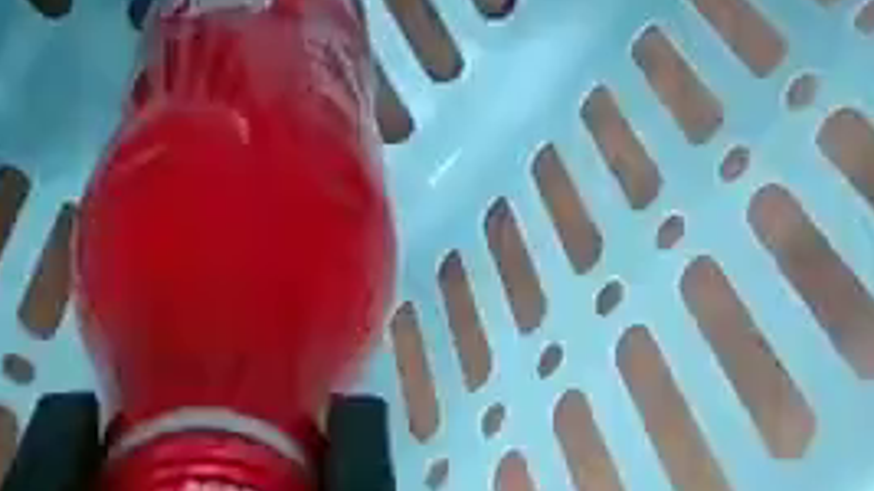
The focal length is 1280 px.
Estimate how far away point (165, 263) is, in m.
0.159
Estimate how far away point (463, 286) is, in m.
0.314
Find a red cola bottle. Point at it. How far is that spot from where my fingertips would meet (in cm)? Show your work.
Where the fingertips would meet: pixel (216, 469), depth ≈ 15.6 cm
Red cola bottle: pixel (230, 204), depth ≈ 16.5 cm
Ahead = object depth − fingertip depth = 16.5 − 15.6 = 0.9 cm
Right of the fingertips ≈ 0.1 cm
Down from the fingertips ≈ -3.2 cm
Distance = √(ahead² + right² + down²) = √(0.9² + 0.1² + (-3.2)²) = 3.3 cm
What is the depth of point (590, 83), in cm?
31.4
